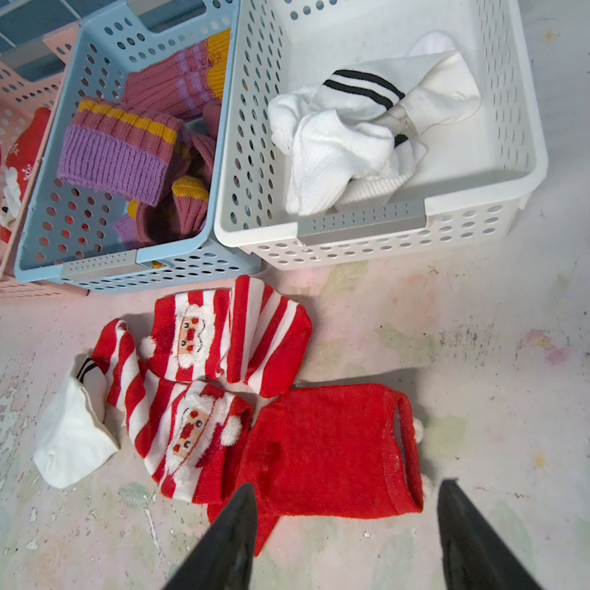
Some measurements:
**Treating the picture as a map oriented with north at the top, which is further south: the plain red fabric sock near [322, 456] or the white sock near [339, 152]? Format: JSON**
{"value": "the plain red fabric sock"}

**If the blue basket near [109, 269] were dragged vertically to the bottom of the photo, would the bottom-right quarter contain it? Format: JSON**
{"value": "no"}

